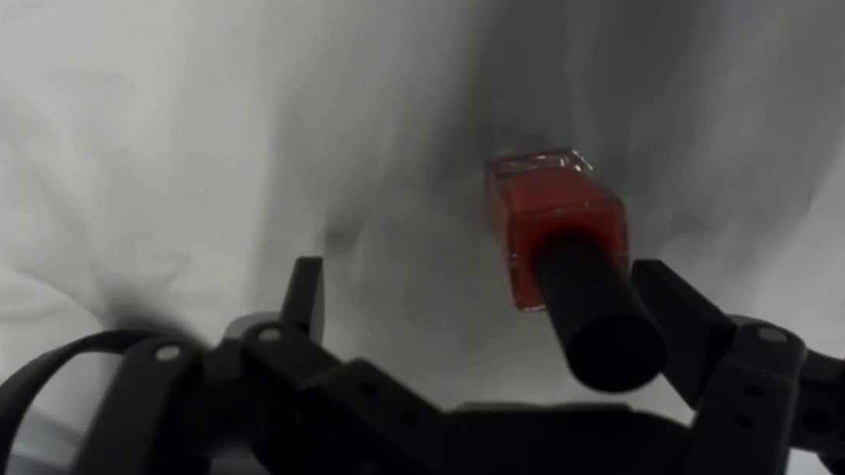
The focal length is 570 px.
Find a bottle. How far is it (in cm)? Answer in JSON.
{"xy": [558, 218], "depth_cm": 13.2}
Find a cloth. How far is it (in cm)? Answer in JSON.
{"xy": [103, 110], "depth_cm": 17.5}
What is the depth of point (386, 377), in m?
0.09
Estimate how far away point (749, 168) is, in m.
0.17
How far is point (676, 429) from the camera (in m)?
0.09
